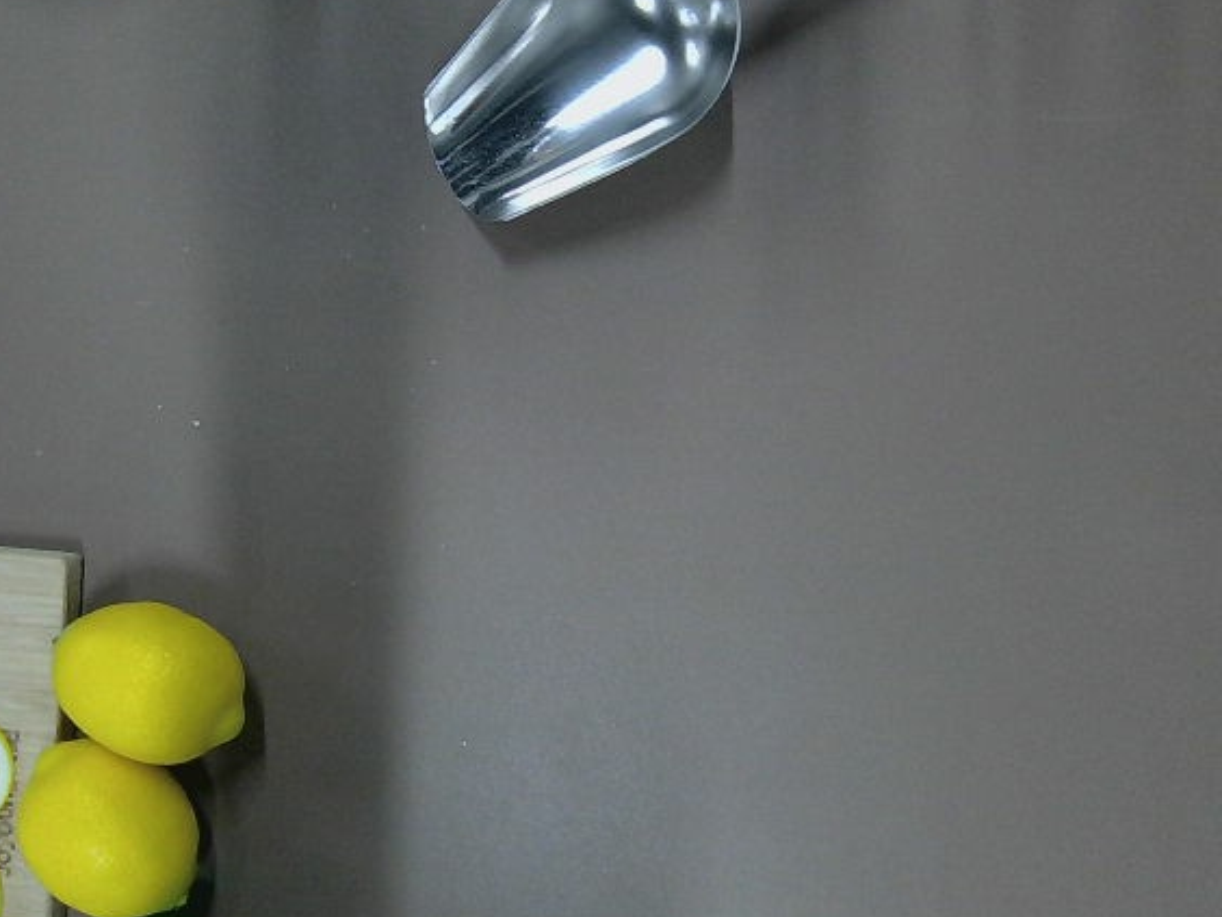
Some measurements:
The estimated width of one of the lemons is 8.1 cm.
